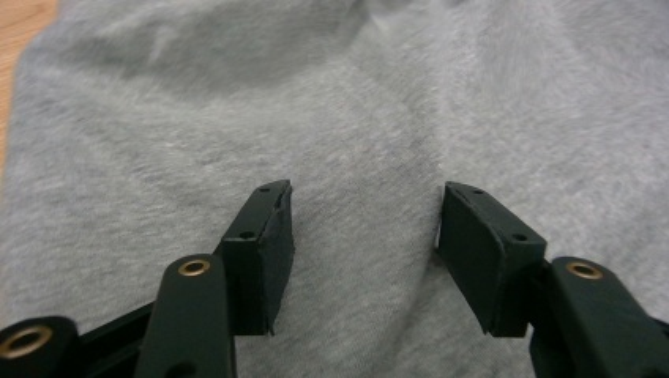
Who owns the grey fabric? Can't tell from the photo.
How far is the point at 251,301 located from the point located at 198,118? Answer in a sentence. I'd say 8.8cm.
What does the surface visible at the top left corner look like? It is a light brown surface that looks like wood.
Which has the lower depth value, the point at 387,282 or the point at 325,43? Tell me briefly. The point at 387,282.
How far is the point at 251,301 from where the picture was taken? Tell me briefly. 7.4cm from the camera.
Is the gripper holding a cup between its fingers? No, there is no cup between the gripper's fingers.
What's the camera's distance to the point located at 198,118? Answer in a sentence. The depth is 13.5cm.
